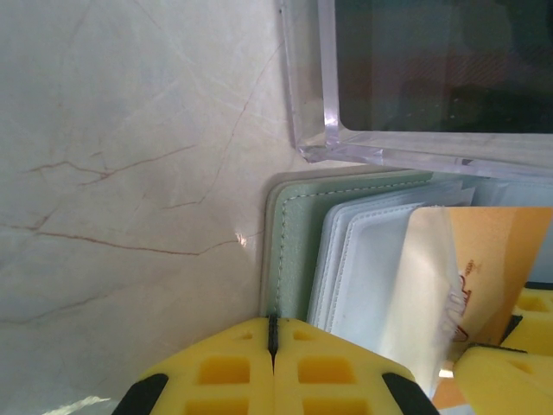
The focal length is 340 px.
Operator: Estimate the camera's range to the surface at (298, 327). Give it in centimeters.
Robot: 8.2 centimeters
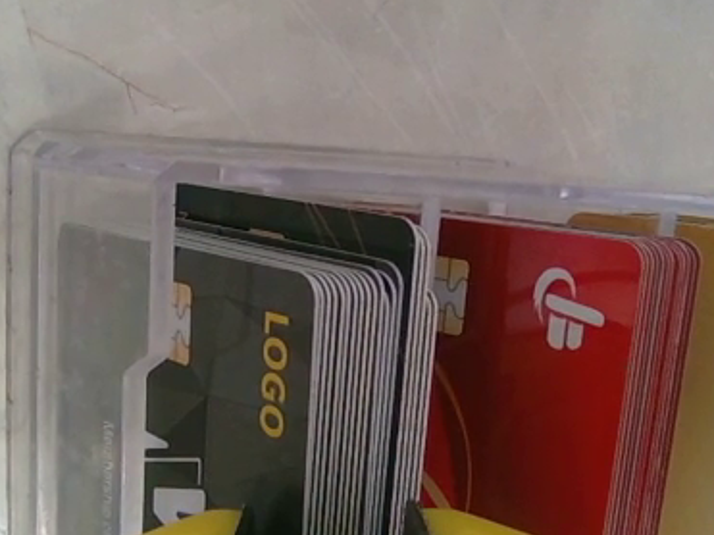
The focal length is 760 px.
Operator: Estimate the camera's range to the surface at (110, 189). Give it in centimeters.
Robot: 12.9 centimeters
